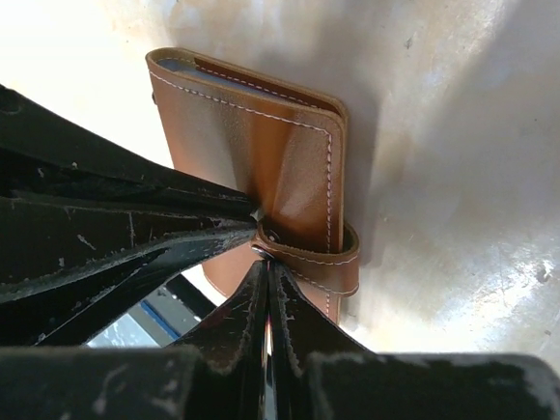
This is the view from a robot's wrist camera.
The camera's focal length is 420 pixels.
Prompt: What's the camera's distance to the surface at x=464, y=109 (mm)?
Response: ~90 millimeters

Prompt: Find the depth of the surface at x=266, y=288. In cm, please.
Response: ~11.6 centimeters

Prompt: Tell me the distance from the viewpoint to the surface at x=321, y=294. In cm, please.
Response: ~13.9 centimeters

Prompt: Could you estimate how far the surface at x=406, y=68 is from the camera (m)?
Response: ~0.094 meters

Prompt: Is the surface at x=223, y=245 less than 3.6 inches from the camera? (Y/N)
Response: N

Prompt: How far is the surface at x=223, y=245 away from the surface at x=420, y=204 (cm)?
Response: ~5.9 centimeters

